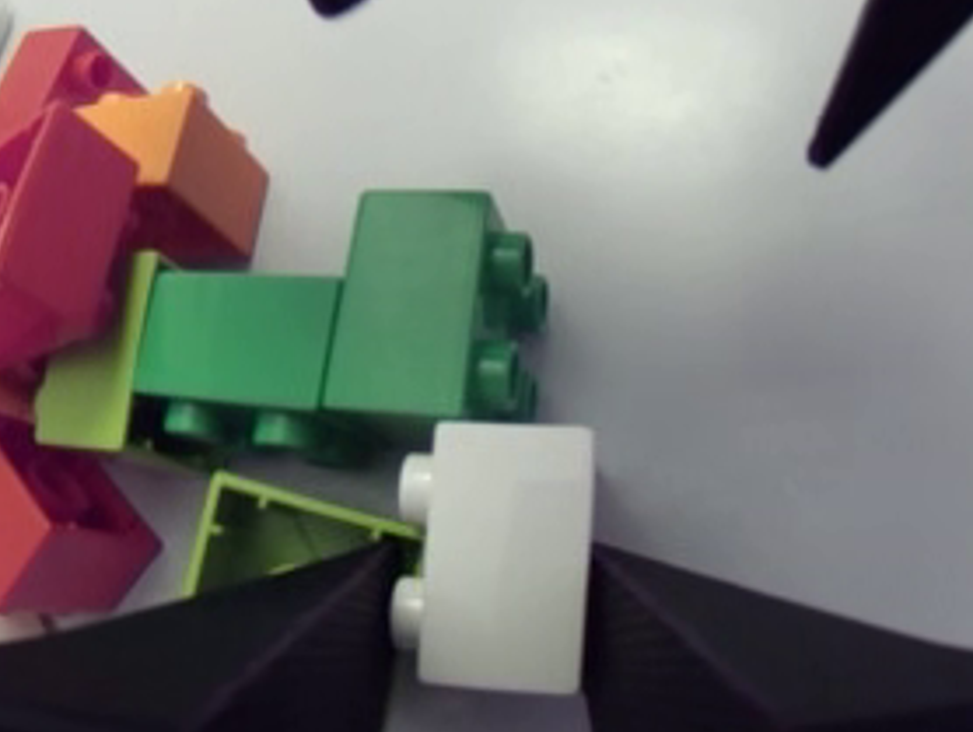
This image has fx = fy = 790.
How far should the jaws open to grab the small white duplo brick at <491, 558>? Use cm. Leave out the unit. 2.0
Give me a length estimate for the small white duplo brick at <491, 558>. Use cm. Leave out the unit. 3.3
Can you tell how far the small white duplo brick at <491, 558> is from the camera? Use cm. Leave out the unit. 9.2
